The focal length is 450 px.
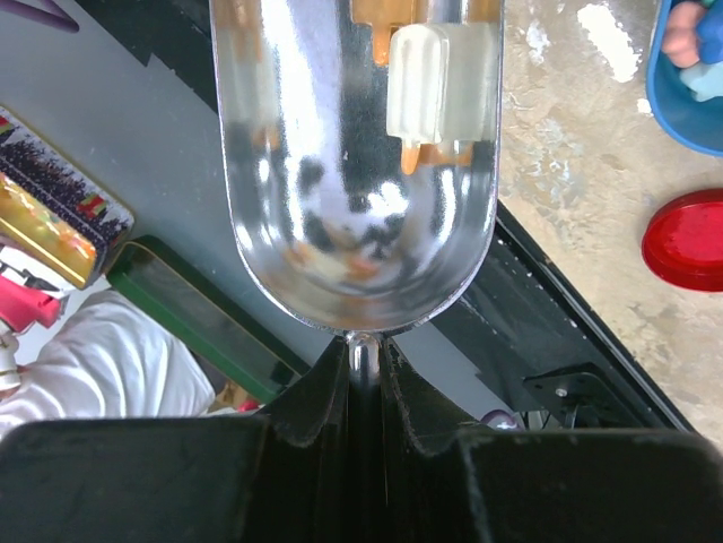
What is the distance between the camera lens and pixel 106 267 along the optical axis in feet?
1.802

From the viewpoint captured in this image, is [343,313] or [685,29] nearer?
[343,313]

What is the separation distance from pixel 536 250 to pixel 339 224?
224mm

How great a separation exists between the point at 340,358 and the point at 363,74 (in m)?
0.068

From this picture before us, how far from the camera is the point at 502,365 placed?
40.4 centimetres

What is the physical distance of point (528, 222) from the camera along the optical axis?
0.288 metres

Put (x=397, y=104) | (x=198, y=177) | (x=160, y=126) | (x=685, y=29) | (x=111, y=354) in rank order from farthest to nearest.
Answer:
(x=111, y=354)
(x=198, y=177)
(x=160, y=126)
(x=685, y=29)
(x=397, y=104)

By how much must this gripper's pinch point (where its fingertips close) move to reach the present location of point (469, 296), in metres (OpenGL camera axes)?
(0.080, 0.003, -0.206)

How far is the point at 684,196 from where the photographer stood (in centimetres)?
23.2

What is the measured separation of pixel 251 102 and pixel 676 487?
10.7 cm

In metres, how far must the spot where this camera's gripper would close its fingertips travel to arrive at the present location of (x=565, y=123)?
0.166

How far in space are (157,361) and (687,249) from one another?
2.682 ft

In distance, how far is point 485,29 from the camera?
0.099m

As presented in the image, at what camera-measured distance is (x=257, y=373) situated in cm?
66.6

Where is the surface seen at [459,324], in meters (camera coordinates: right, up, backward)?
(0.076, -0.039, -0.384)

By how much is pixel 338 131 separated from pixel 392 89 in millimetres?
16

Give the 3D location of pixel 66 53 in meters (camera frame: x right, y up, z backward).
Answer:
(-0.242, 0.178, -0.349)

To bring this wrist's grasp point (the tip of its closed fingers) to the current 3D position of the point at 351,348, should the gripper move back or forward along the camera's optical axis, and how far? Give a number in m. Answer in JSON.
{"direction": "back", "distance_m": 0.031}

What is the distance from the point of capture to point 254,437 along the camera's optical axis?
1.30 inches

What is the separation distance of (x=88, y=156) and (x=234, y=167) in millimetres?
418

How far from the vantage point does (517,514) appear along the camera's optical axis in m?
0.030

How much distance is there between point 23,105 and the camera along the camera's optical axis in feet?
1.389

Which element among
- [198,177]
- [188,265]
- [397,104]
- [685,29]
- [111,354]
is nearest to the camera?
[397,104]

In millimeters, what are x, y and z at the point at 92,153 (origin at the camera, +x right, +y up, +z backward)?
(-275, 124, -434)

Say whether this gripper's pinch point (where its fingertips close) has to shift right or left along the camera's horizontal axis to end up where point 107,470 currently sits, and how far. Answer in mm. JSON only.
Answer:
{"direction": "left", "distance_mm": 17}

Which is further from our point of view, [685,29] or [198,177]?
[198,177]

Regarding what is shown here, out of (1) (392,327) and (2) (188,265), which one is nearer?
(1) (392,327)
